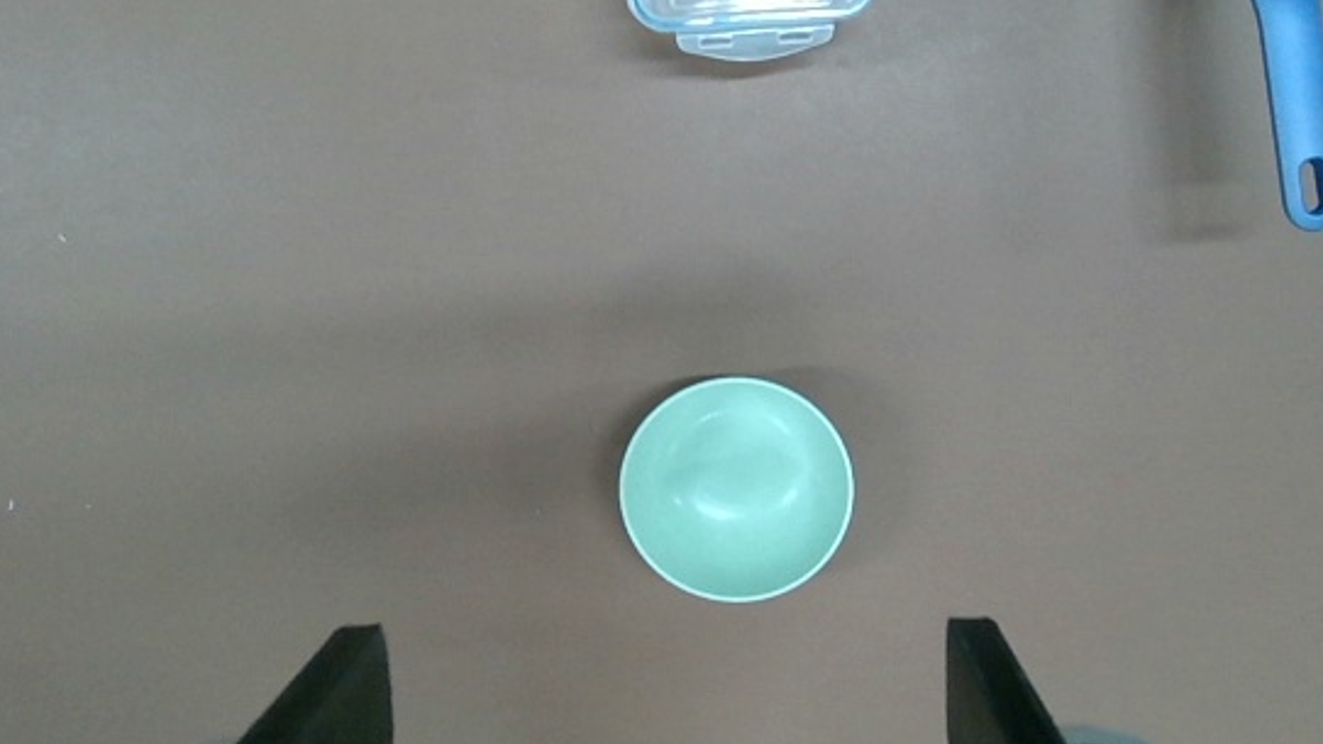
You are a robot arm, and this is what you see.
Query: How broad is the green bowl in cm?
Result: Roughly 13.8 cm.
